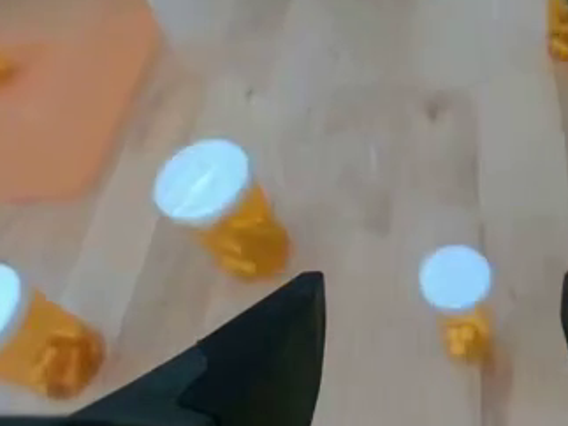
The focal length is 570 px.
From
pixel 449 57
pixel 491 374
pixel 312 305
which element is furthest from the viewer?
pixel 449 57

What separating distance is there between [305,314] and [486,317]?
0.600 ft

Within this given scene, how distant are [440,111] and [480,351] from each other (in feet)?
0.489

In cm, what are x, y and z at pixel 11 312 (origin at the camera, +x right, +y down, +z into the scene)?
(-11.0, 4.1, 26.2)

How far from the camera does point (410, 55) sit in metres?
0.364

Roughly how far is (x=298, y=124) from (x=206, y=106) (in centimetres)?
7.4

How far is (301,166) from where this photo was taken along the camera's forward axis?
0.341m

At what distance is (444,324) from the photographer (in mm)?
254

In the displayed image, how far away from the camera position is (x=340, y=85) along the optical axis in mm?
370

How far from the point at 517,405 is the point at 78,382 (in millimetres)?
211

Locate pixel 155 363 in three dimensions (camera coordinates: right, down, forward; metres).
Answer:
(-0.062, 0.075, 0.301)

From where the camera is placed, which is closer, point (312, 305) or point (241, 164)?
point (312, 305)

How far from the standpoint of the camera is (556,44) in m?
0.317

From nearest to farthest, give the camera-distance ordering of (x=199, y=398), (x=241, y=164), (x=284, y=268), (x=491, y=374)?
(x=199, y=398), (x=491, y=374), (x=241, y=164), (x=284, y=268)

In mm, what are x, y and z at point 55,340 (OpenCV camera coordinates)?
(-104, 59, 291)

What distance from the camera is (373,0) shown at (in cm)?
40.8

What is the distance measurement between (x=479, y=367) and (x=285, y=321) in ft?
0.600

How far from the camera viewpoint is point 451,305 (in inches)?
7.74

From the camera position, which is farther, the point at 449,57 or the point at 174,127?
the point at 174,127

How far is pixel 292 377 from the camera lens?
0.280 ft

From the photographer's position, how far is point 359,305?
277mm

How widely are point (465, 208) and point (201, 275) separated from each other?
0.479 ft
